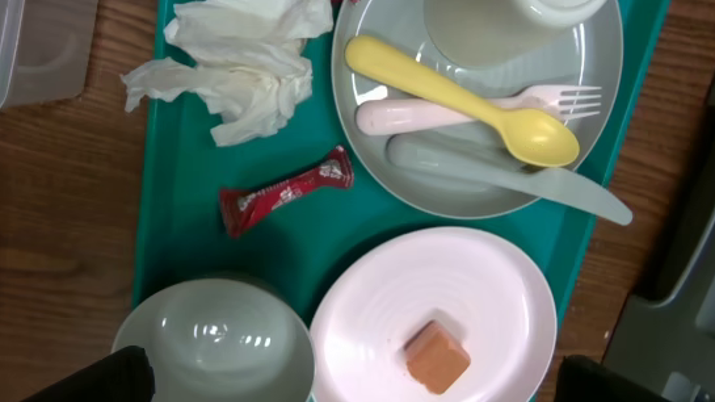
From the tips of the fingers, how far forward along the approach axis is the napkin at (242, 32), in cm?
16 cm
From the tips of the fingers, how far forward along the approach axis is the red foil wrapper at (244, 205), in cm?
16 cm
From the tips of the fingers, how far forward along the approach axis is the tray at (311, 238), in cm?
18 cm
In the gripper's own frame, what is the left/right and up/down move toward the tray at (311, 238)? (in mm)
29 mm to the left and 67 mm down
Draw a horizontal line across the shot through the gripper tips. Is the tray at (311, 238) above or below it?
above
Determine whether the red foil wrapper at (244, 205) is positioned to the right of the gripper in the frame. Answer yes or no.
no
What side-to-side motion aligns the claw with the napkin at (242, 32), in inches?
2 in to the left
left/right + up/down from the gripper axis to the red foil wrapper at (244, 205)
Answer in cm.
6 cm to the left and 3 cm down
